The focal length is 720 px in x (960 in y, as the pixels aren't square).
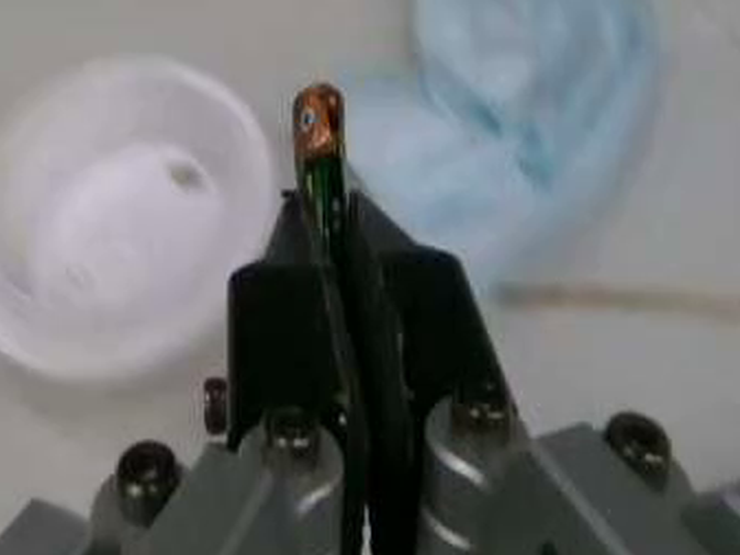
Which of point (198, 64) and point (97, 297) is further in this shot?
point (198, 64)

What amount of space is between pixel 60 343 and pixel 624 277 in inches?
6.41

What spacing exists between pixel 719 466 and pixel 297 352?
5.58 inches

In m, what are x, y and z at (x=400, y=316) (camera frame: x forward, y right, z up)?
(0.106, 0.004, -0.004)

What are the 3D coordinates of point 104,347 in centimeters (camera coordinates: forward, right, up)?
(18.8, -7.3, -1.5)

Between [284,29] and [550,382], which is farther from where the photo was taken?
[284,29]

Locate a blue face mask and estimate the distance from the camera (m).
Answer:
(521,86), 0.255 m

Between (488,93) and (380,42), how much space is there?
0.044m

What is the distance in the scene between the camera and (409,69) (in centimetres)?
26.1

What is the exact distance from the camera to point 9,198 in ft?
0.677

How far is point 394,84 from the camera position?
24.5 cm

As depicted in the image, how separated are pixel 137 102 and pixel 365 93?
76 millimetres

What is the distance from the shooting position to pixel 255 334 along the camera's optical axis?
10.0 cm

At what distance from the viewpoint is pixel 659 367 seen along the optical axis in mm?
210

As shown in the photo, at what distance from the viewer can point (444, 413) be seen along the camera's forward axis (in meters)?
0.093

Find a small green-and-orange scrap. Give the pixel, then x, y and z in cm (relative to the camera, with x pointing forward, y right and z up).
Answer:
[317,141], at (13.7, -1.0, 2.0)

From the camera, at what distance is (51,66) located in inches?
9.80

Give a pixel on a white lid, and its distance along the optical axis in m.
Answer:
(117,218), 0.217 m

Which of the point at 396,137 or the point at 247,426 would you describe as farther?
the point at 396,137

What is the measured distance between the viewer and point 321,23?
270mm
